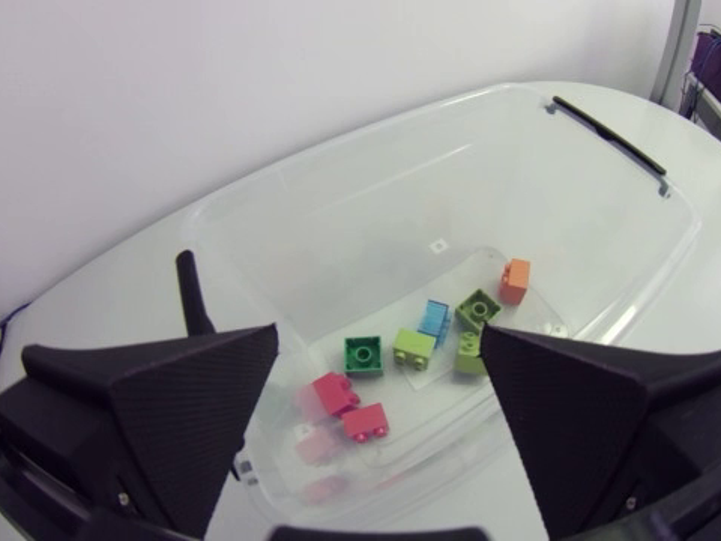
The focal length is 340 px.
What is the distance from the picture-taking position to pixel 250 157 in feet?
1.582

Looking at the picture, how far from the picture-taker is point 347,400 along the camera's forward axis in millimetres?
250

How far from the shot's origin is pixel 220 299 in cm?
19.0

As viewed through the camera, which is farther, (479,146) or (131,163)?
(131,163)

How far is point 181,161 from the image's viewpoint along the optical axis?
1.407ft

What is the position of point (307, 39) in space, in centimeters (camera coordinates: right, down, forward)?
(-7.7, -31.1, 38.2)

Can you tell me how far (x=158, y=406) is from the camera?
2.20 inches

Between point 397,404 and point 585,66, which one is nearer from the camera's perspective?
point 397,404

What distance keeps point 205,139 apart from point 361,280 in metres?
0.322

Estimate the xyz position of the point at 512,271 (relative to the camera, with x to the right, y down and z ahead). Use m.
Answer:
(0.140, 0.002, 0.292)

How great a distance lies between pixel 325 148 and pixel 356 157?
0.023m

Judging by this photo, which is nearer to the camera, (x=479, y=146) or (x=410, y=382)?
(x=479, y=146)

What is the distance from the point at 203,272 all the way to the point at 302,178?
0.085 meters

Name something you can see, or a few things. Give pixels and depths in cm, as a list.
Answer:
- bricks [415,349]: 26.8 cm

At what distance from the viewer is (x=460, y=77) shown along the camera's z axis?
54.1cm

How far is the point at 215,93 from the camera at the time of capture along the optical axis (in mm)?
383

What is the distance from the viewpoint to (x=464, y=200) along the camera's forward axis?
0.286m

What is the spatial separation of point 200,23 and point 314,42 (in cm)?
16.3
